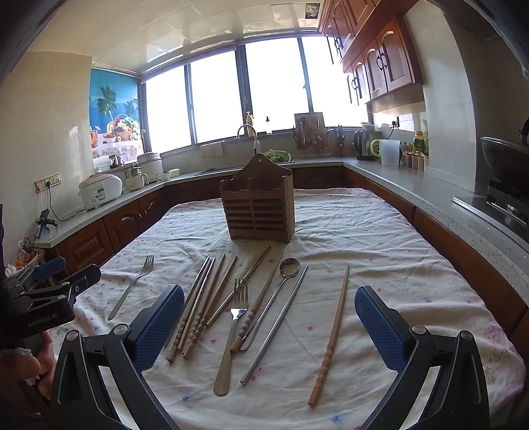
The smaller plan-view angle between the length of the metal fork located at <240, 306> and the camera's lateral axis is 86 degrees.
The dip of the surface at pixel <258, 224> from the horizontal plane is 89 degrees.
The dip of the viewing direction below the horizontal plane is 20 degrees.
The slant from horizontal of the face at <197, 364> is 0 degrees.
